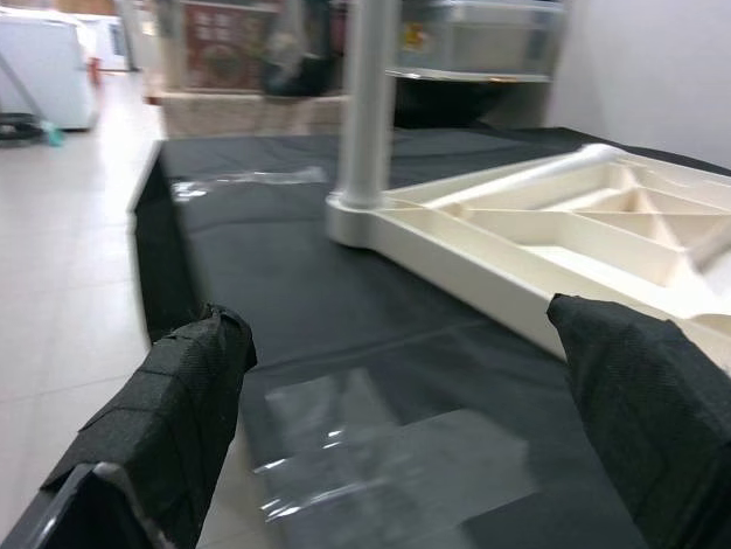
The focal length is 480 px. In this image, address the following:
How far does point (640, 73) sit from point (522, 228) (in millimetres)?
613

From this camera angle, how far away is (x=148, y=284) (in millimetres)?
819

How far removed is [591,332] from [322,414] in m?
0.195

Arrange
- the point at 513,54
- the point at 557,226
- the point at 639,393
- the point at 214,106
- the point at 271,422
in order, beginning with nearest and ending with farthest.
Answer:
1. the point at 639,393
2. the point at 271,422
3. the point at 557,226
4. the point at 513,54
5. the point at 214,106

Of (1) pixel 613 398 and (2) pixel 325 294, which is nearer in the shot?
(1) pixel 613 398

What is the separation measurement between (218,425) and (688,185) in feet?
2.292

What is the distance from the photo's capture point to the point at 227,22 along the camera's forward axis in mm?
1063

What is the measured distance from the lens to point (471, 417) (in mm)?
261

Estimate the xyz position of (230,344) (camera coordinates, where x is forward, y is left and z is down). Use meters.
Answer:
(0.094, 0.026, 0.013)

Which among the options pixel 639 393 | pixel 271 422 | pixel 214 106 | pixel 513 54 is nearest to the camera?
pixel 639 393

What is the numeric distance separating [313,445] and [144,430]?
0.189 metres

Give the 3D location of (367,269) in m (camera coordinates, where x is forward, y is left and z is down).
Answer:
(0.404, -0.002, -0.005)

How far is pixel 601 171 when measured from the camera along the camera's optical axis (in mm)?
630

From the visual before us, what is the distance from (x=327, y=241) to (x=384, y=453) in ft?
0.796

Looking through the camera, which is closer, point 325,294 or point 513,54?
point 325,294

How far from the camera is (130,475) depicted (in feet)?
0.196

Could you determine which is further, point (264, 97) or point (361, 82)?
point (264, 97)

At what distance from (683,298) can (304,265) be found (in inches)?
12.00

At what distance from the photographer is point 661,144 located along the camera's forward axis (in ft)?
2.747

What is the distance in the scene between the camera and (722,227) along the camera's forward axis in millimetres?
468

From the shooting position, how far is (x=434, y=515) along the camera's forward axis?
210 millimetres

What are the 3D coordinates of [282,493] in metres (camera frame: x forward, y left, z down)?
(0.217, 0.038, 0.099)

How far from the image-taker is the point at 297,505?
0.212 meters
